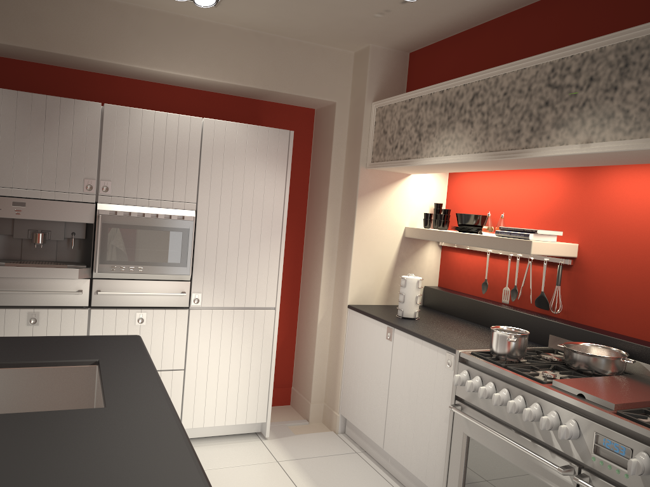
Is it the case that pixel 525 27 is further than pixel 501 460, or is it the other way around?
pixel 525 27

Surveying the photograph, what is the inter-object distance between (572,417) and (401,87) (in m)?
2.83

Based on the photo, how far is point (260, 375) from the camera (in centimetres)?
408

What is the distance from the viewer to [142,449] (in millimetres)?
1523

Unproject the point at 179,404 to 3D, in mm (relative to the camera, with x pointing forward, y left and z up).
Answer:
(3849, 996, -1127)

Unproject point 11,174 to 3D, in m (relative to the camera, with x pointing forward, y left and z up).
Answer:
(3.33, 1.85, 0.39)

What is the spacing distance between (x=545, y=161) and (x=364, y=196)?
167cm

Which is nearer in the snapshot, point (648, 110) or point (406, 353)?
point (648, 110)

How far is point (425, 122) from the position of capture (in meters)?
3.65

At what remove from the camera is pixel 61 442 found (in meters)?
1.53

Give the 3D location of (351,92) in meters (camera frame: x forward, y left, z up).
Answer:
(4.49, -0.22, 1.18)

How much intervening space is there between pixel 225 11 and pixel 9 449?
124 inches

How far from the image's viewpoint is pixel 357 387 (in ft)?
13.6

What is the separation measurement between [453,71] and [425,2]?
0.64 metres

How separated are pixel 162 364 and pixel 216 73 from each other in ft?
6.84

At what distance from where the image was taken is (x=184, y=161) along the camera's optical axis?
373 centimetres

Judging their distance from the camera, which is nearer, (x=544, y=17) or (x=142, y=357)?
(x=142, y=357)

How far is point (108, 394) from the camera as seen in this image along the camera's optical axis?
1.92 m

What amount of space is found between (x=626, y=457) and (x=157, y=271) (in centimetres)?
280

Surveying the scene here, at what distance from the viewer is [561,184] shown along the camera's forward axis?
3.57 meters

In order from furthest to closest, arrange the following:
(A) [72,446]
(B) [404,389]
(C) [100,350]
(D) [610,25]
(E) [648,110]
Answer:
(B) [404,389] → (D) [610,25] → (C) [100,350] → (E) [648,110] → (A) [72,446]

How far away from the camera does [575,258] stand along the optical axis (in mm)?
3438

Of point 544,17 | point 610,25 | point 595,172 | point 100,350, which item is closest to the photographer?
point 100,350
